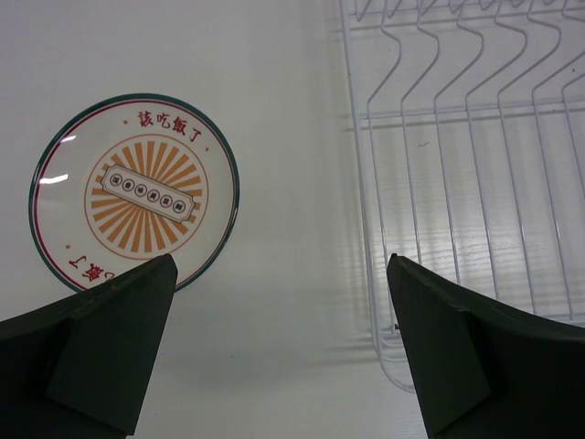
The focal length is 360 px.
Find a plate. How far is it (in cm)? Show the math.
Location: (134, 183)
Edge pixels: (31, 193), (239, 190)
Apparent span = sqrt((239 - 31)**2 + (193 - 190)**2) = 208 px
True span ~ 20.2 cm
Depth = focal length * true span / apparent span = 360 * 20.2 / 208 = 35.0 cm
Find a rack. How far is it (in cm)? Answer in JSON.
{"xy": [468, 87], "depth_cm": 35.5}
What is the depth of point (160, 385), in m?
0.320
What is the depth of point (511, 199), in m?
0.335
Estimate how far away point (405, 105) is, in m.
0.354
